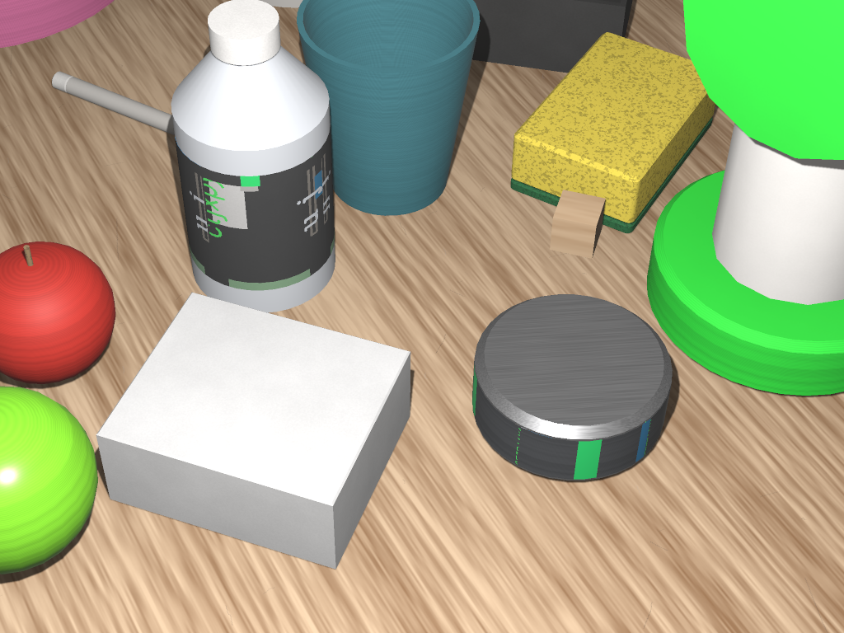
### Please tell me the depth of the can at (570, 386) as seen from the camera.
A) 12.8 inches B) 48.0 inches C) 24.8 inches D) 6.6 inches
C

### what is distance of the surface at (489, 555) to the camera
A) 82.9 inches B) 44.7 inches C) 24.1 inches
C

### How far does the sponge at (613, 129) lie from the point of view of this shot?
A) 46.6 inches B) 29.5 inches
B

